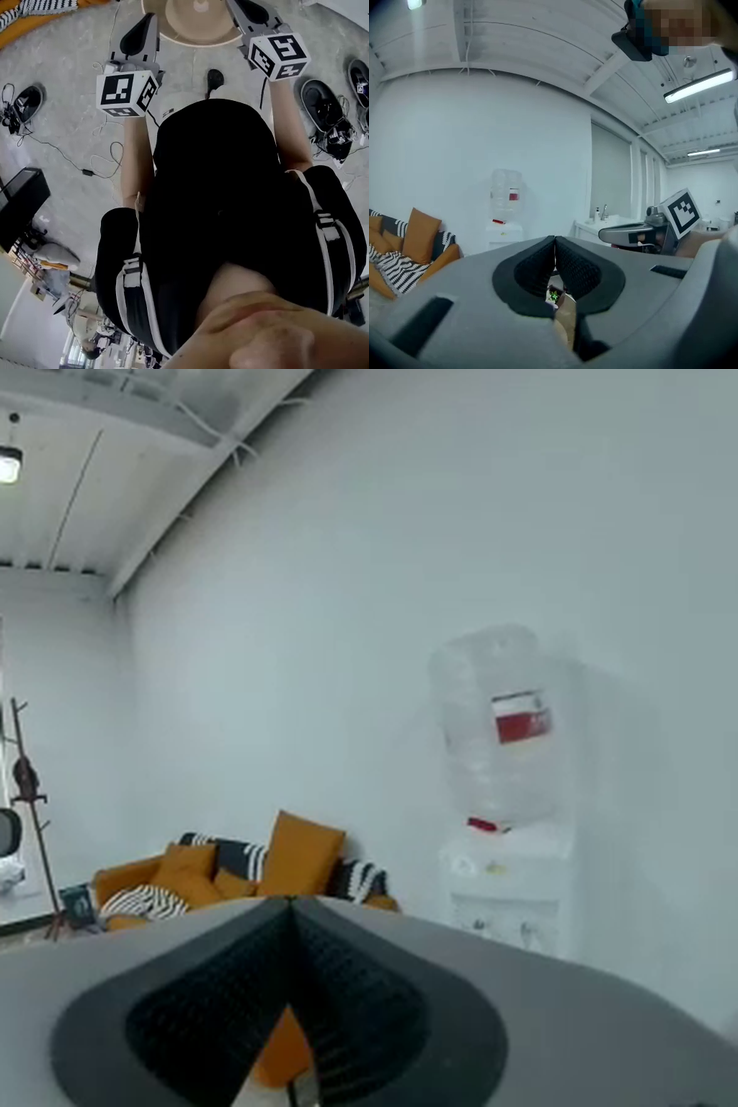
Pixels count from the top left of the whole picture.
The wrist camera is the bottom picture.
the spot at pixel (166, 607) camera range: 2199 millimetres.
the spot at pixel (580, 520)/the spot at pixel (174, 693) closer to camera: The spot at pixel (580, 520).
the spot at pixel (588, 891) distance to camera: 947 millimetres.
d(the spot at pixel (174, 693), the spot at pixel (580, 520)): 2298 millimetres.
